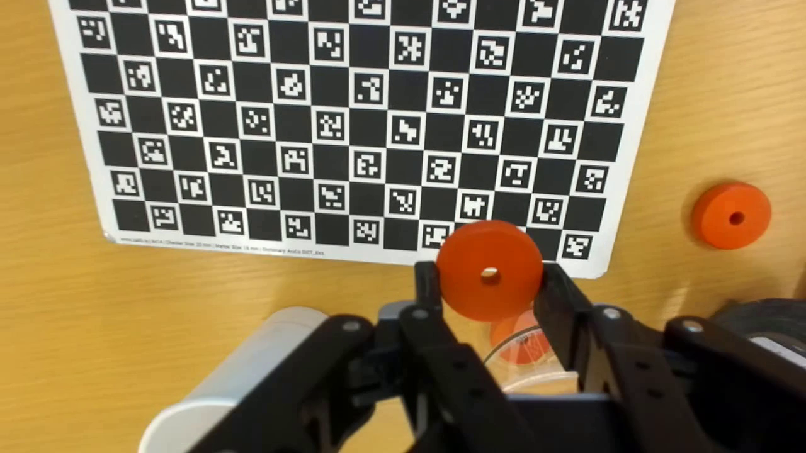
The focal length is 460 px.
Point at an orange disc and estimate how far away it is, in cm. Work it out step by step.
Pixel: (488, 258)
Edge pixels: (483, 221), (497, 319)
Apparent span = √((497 - 483)² + (319 - 221)²) = 99 px
Physical span ≈ 3.6 cm
Depth = focal length × physical span / apparent span = 460 × 3.6 / 99 = 16.7 cm
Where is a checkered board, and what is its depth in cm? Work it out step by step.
Pixel: (309, 128)
Edge pixels: (82, 138), (639, 138)
Apparent span = 639 - 82 = 557 px
Physical span ≈ 29.8 cm
Depth = focal length × physical span / apparent span = 460 × 29.8 / 557 = 24.6 cm
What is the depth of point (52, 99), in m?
0.260
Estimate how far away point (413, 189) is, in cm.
25.4
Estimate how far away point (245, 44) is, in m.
0.230
